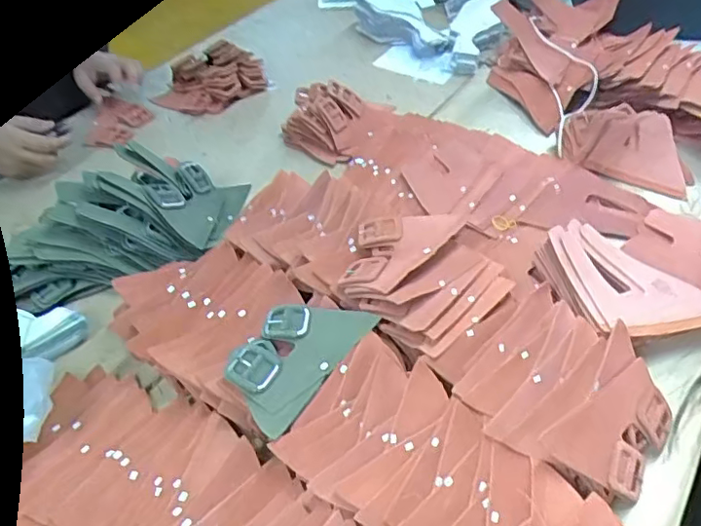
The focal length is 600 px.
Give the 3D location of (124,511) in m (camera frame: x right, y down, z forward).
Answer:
(-0.205, 0.226, 0.541)

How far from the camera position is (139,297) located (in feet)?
2.202

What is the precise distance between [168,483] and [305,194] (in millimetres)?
386

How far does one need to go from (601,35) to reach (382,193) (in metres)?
0.502

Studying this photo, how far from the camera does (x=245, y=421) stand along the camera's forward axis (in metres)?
0.598

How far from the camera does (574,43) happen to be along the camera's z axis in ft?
3.269

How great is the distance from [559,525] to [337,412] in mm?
219

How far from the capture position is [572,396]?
1.893 ft

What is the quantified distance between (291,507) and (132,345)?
0.816ft

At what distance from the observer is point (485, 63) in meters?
1.075

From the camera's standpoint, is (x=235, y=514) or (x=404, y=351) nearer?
(x=235, y=514)

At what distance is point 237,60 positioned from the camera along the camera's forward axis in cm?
103.1

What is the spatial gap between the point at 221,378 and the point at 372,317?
0.167m

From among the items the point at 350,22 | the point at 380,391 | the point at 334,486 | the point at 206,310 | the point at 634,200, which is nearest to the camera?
the point at 334,486

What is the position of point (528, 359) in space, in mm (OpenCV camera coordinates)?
(184, 100, 618)

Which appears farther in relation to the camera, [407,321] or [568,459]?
[407,321]

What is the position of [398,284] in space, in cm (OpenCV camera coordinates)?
(5.1, 2.3, 62.7)

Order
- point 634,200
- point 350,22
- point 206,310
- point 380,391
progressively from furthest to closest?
point 350,22 → point 634,200 → point 206,310 → point 380,391

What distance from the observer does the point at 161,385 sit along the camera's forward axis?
0.667m

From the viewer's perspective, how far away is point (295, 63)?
1193mm

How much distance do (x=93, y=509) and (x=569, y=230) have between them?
1.992 feet

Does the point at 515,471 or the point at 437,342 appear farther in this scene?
the point at 437,342

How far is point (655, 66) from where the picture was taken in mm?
970
